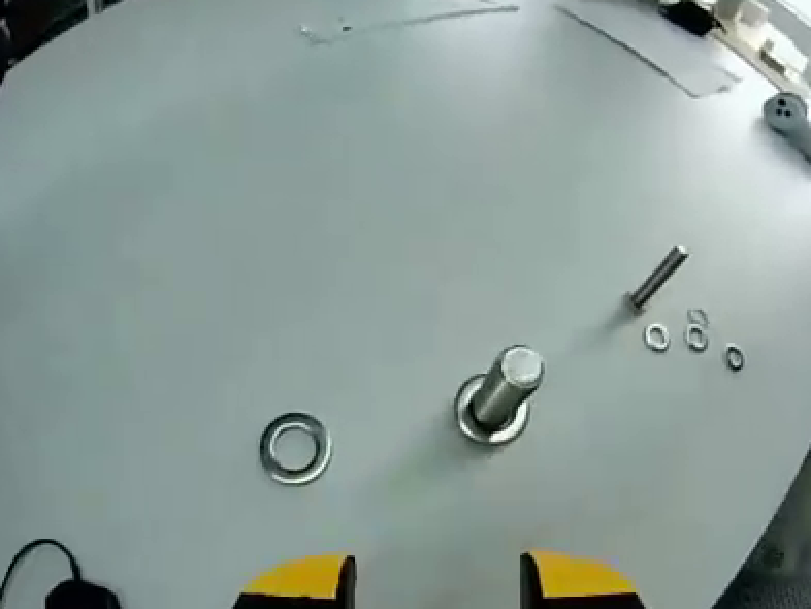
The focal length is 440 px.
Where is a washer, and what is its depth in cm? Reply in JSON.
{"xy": [306, 424], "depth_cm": 21.1}
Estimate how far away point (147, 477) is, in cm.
18.9
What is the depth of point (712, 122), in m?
0.392
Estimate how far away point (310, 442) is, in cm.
20.8
